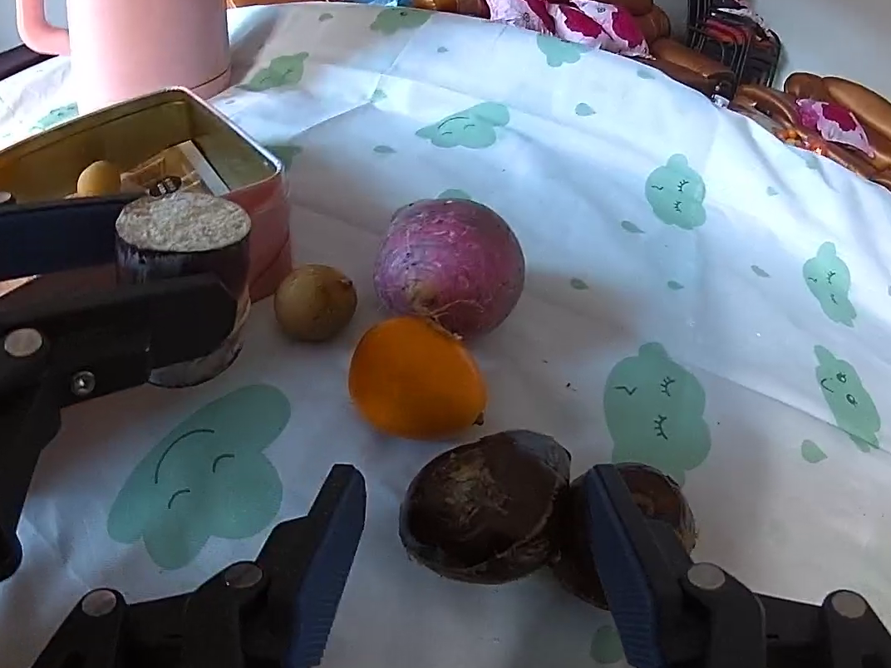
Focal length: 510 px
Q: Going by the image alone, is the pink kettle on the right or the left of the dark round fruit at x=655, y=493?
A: left
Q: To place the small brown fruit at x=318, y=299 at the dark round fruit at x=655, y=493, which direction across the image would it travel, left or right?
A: right
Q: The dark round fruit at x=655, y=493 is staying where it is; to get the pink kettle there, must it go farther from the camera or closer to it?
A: closer
